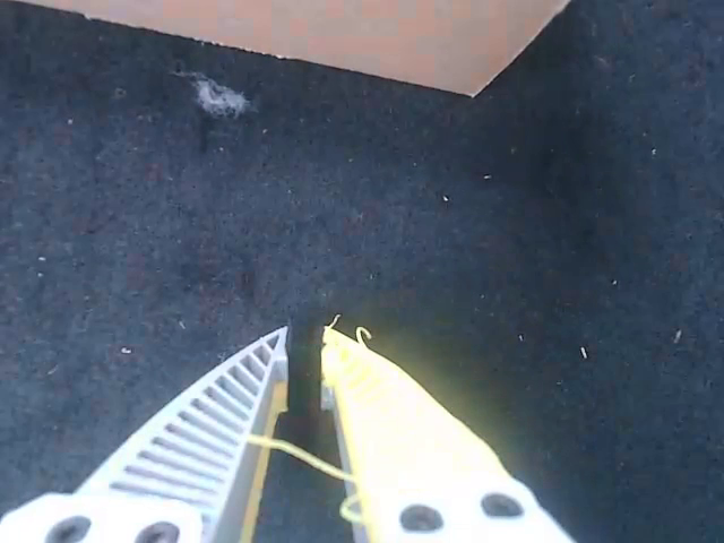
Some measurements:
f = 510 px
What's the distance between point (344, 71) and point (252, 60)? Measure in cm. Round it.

3

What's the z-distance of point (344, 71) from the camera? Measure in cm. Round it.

15

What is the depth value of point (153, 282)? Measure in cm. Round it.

14

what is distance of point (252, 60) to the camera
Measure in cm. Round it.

15

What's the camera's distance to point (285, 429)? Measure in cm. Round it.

13

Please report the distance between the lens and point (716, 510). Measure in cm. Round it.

15

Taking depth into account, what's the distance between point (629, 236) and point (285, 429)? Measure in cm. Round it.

11

